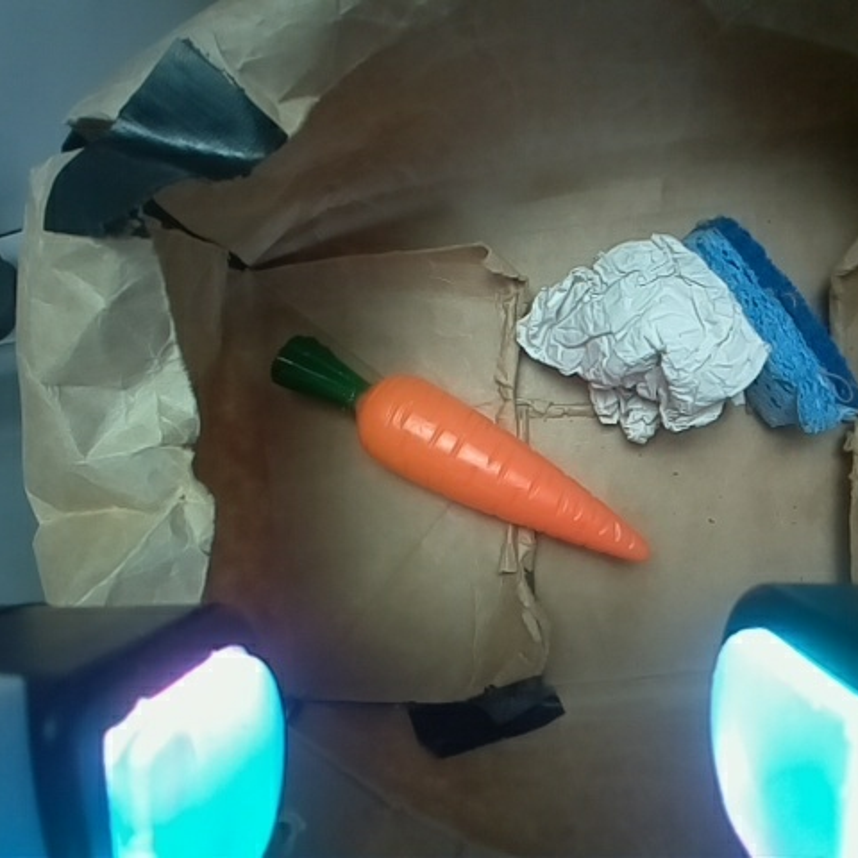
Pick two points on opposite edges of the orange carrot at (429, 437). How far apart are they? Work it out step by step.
True size ≈ 12.2 cm
Edge pixels: (285, 347), (623, 559)
Apparent size = √((623 − 285)² + (559 − 347)²) = 399 px
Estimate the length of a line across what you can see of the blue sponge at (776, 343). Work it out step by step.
True size ≈ 6.8 cm
Edge pixels: (711, 220), (823, 431)
Apparent size = √((823 − 711)² + (431 − 220)²) = 239 px
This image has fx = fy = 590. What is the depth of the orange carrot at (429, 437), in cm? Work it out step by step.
Distance = focal length × true size / apparent size = 590 × 12.2 / 399 = 18.0 cm
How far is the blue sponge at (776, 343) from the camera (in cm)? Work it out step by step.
Distance = focal length × true size / apparent size = 590 × 6.8 / 239 = 16.8 cm
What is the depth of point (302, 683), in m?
0.20
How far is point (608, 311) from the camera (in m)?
0.16
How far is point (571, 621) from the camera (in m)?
0.19
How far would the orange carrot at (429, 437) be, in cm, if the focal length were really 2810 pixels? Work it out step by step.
Distance = focal length × true size / apparent size = 2810 × 12.2 / 399 = 85.9 cm
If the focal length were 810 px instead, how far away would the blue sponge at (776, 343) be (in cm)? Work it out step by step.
Distance = focal length × true size / apparent size = 810 × 6.8 / 239 = 23.0 cm
